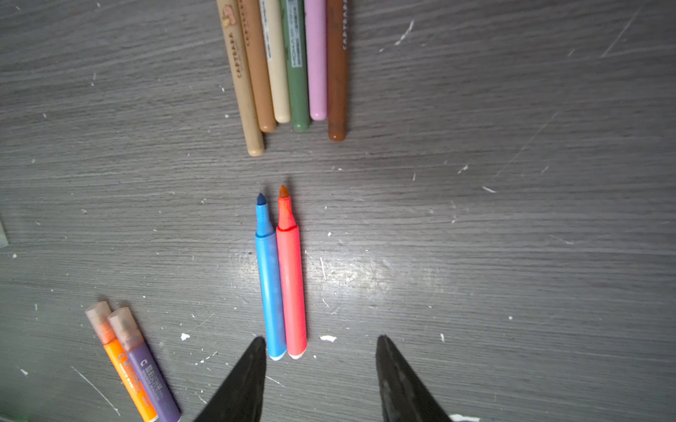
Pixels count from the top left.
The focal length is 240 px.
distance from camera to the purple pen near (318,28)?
4.6 inches
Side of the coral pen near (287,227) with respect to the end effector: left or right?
left
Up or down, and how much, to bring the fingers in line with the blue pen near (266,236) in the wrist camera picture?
up 0.2 inches
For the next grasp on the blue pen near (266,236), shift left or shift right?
left
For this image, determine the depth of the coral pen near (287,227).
5.9 inches
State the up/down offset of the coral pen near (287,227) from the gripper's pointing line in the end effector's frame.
up 0.5 inches
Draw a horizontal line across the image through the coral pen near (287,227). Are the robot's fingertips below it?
yes
